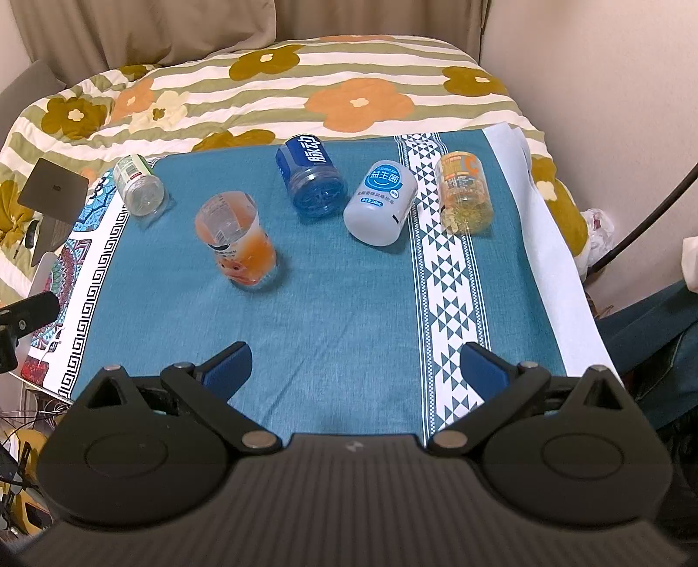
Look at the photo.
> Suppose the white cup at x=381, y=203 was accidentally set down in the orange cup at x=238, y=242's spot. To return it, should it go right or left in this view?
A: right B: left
A
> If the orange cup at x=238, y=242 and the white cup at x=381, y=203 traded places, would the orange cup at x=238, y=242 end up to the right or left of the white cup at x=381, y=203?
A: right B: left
A
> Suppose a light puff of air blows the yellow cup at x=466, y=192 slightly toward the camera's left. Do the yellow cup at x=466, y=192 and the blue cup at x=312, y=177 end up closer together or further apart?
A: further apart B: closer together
B
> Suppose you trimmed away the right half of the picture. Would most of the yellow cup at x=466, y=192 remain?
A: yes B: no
B
